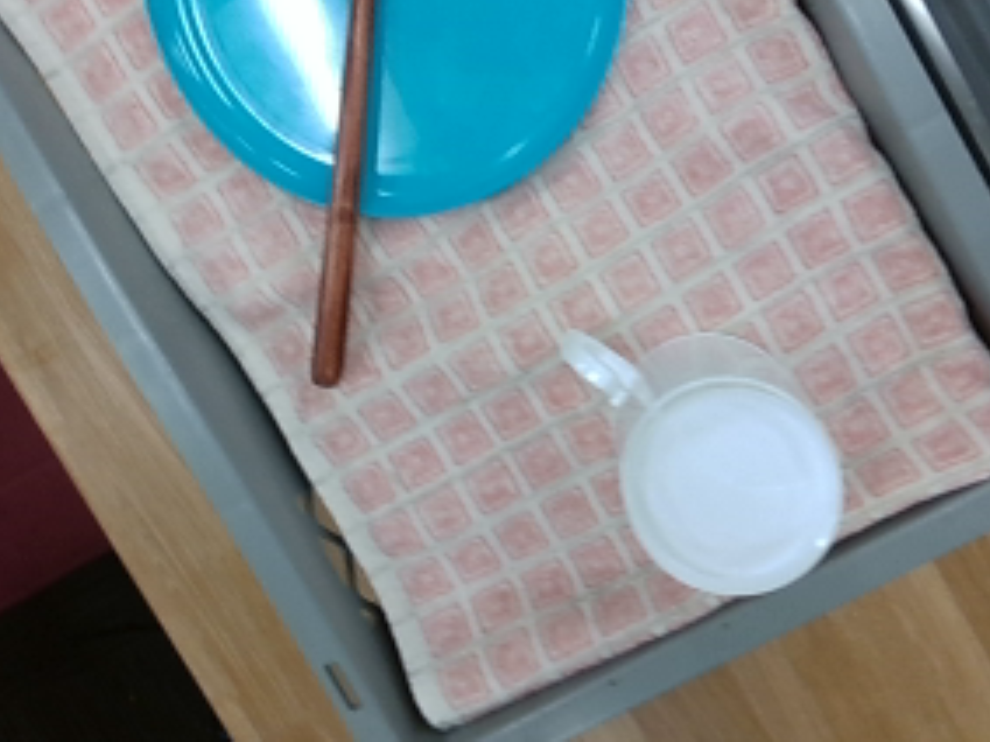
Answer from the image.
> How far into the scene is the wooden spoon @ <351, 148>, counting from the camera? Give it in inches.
15.3 in
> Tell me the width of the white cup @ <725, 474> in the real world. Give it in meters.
0.061 m
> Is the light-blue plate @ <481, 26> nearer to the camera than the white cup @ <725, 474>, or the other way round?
the white cup
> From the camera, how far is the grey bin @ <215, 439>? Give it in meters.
0.399 m
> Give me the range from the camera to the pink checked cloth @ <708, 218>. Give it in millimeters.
392 mm
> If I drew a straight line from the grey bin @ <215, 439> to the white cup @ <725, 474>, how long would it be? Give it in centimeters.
19.0 cm
